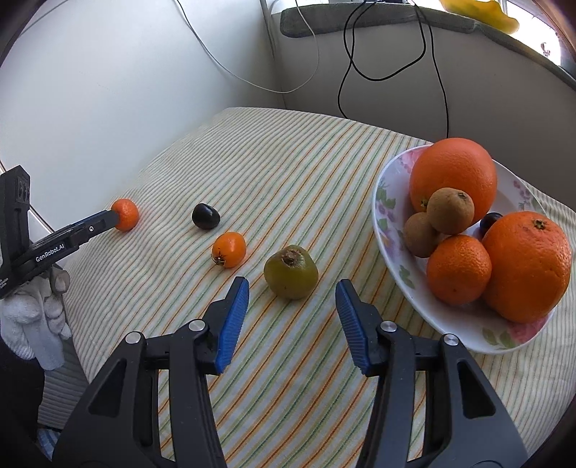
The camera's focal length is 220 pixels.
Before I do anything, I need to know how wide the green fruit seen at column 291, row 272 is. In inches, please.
1.2 in
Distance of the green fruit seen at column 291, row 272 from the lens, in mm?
123 mm
